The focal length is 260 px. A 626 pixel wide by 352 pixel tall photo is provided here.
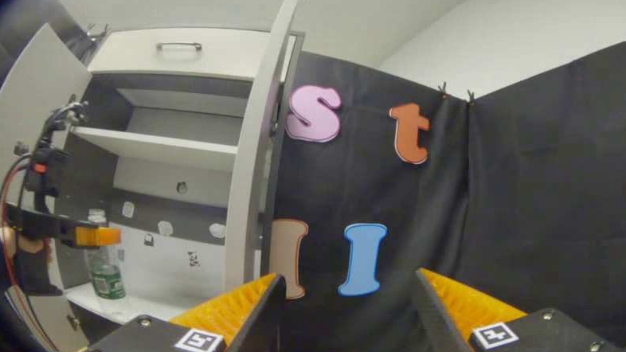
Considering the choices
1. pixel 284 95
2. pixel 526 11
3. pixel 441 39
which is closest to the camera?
pixel 284 95

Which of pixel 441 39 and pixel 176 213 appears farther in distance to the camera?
pixel 441 39

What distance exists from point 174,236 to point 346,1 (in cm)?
177.4

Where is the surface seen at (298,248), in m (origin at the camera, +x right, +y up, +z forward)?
(-0.051, -0.265, 0.790)

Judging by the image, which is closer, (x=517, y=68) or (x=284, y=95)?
(x=284, y=95)

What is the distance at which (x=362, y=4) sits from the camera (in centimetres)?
133.2

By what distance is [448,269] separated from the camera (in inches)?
32.35

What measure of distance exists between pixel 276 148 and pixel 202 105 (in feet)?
1.115

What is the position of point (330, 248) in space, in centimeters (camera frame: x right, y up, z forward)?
(5.4, -27.0, 80.1)

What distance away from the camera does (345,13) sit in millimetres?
1456

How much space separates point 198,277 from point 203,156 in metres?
0.499

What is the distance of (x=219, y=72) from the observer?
0.457 meters

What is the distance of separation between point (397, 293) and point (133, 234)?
93.3 centimetres

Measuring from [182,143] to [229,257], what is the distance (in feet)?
0.985

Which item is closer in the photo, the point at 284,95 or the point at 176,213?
the point at 284,95

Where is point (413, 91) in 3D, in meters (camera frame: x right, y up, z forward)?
(0.423, 0.408, 0.973)

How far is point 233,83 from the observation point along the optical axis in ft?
1.557

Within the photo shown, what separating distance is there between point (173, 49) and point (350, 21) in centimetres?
156.6

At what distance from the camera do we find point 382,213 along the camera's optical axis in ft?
2.773

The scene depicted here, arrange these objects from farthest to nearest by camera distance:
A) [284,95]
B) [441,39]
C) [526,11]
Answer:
[441,39] → [526,11] → [284,95]

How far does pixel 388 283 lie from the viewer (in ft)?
2.663

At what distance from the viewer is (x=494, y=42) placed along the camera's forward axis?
34.24 inches

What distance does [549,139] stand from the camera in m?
0.564
